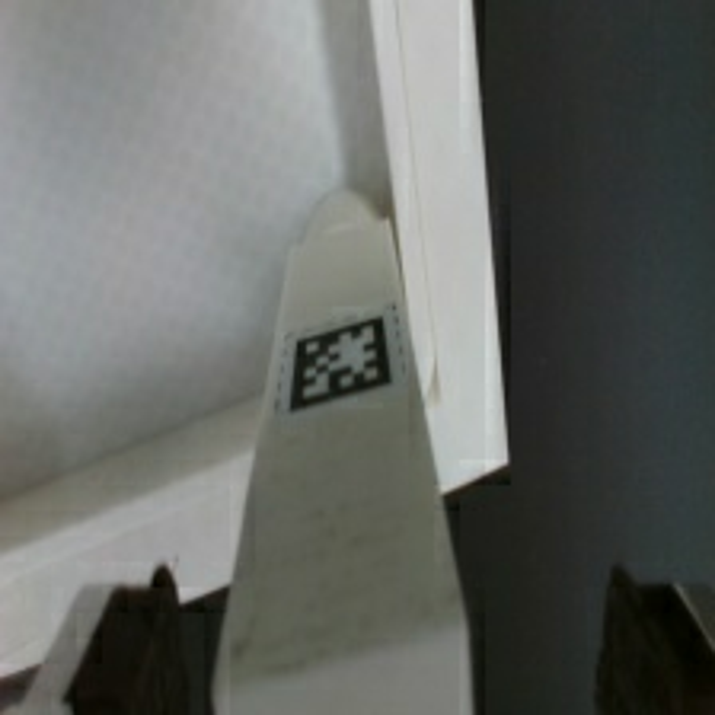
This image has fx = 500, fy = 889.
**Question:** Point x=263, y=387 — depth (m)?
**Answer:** Approx. 0.195 m

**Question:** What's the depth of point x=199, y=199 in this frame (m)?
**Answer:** Approx. 0.179 m

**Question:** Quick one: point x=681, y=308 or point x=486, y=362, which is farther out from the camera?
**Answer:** Point x=681, y=308

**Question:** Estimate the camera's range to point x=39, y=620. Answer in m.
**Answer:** Approx. 0.183 m

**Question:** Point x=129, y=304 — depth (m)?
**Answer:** Approx. 0.186 m

